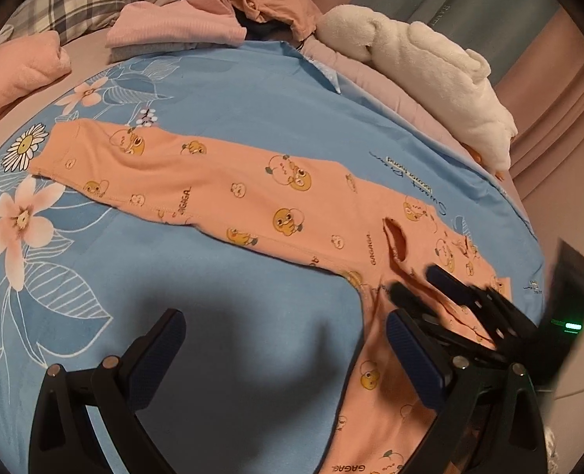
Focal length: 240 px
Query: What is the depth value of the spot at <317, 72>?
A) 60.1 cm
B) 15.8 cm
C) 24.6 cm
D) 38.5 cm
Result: D
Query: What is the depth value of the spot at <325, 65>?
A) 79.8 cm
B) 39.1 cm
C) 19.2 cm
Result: B
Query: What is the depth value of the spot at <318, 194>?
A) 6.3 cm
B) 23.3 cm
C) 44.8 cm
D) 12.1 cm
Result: B
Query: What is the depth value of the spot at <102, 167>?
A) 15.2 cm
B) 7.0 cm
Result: A
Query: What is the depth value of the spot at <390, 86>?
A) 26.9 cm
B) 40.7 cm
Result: B
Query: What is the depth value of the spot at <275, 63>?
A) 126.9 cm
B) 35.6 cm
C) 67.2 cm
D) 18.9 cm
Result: B
